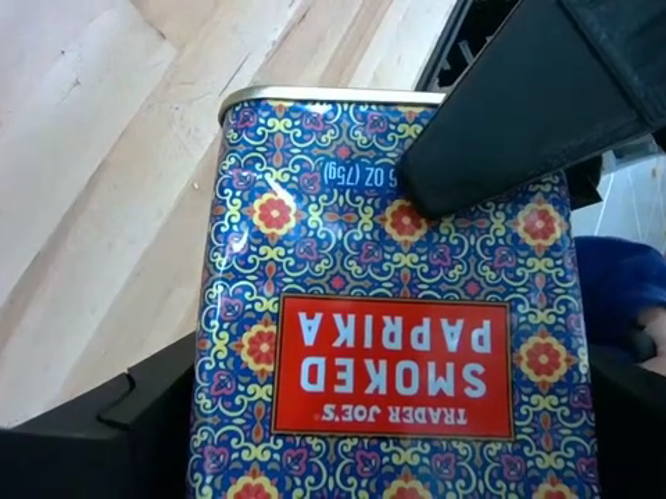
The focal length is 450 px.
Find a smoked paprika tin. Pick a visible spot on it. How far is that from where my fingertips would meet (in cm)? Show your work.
Where the fingertips would meet: pixel (374, 332), depth ≈ 11.0 cm
Smoked paprika tin: pixel (391, 354), depth ≈ 6.7 cm
Ahead = object depth − fingertip depth = 6.7 − 11.0 = -4.3 cm
Right of the fingertips ≈ -0.1 cm
Down from the fingertips ≈ -0.4 cm
Total distance = √(ahead² + right² + down²) = √((-4.3)² + (-0.1)² + (-0.4)²) = 4.3 cm
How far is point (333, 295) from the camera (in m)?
0.067
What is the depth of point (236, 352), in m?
0.066
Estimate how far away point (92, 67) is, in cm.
23.2
